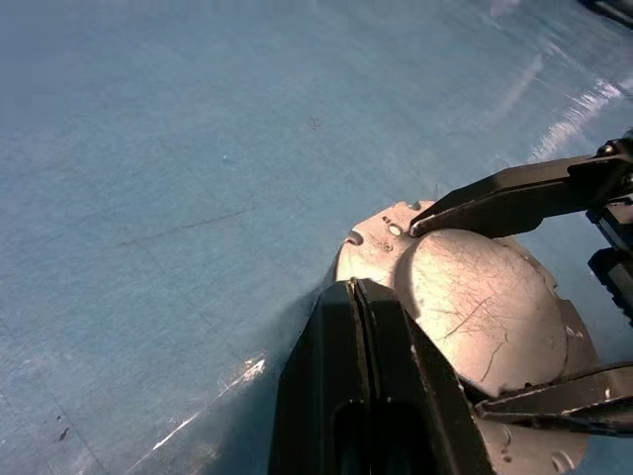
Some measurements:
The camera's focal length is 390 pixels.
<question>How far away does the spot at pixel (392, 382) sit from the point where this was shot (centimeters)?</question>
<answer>Around 6.3 cm.</answer>
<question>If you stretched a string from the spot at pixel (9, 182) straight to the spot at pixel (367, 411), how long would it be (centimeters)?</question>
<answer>I'd say 15.4 cm.</answer>
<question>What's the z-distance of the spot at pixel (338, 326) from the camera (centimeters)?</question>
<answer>It's 7.6 cm away.</answer>
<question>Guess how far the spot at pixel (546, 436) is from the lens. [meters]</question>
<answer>0.108 m or so.</answer>
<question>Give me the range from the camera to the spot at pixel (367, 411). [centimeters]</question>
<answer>Around 6.2 cm.</answer>
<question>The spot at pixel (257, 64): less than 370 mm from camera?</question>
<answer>Yes.</answer>
